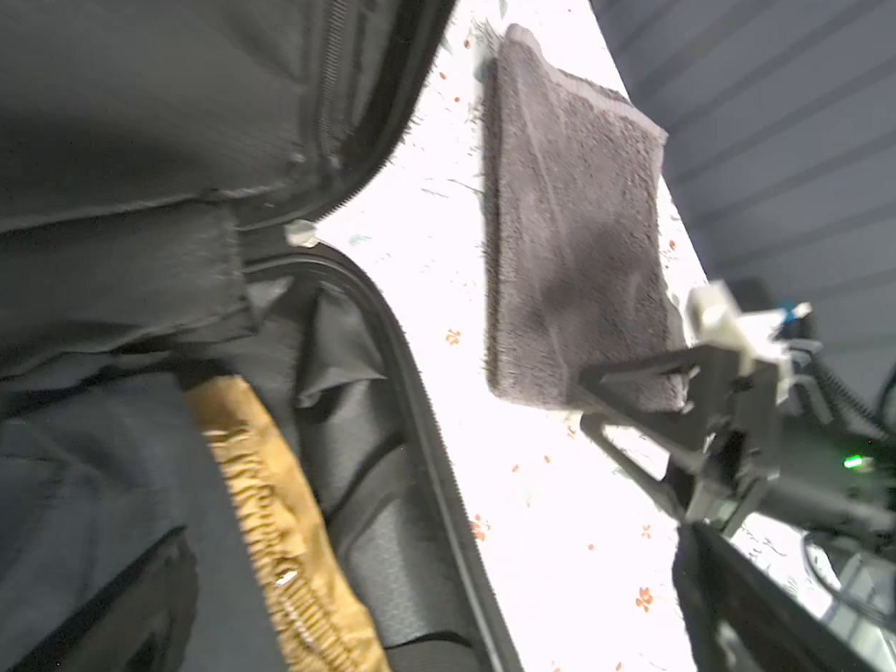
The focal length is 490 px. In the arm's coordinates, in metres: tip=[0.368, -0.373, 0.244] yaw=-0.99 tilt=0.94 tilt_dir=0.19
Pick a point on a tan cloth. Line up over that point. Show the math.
Tan cloth: at (332, 650)
Spot straight below the gripper: (273, 512)
Gap right in the picture ≈ 0.036 m
Gap up in the picture ≈ -0.057 m
Picture right, in the arm's axes = (cos(yaw), sin(yaw)) = (cos(-0.99), sin(-0.99)) = (0.549, -0.836)
Picture up, in the arm's axes = (-sin(yaw), cos(yaw)) = (0.836, 0.549)
Move = gap right × picture right + gap up × picture up = 0.036 × (0.549, -0.836) + (-0.057) × (0.836, 0.549) = (-0.028, -0.061) m
Target = tip + move = (0.368, -0.373) + (-0.028, -0.061) = (0.340, -0.434) m
Distance to move = √((-0.028)² + (-0.061)²) = 0.067 m
Lined up to begin with (within 0.02 m)? 0.067 ≥ 0.02, so no
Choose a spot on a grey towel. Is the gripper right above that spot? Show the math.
Grey towel: at (582, 308)
Spot straight below the gripper: (273, 512)
Gap right in the picture ≈ 0.244 m
Gap up in the picture ≈ 0.137 m
Picture right, in the arm's axes = (cos(yaw), sin(yaw)) = (cos(-0.99), sin(-0.99)) = (0.549, -0.836)
Picture up, in the arm's axes = (-sin(yaw), cos(yaw)) = (0.836, 0.549)
Move = gap right × picture right + gap up × picture up = 0.244 × (0.549, -0.836) + 0.137 × (0.836, 0.549) = (0.248, -0.129) m
Target = tip + move = (0.368, -0.373) + (0.248, -0.129) = (0.616, -0.502) m
Distance to move = √(0.248² + (-0.129)²) = 0.280 m
Lined up (within 0.02 m)? 0.280 ≥ 0.02, so no
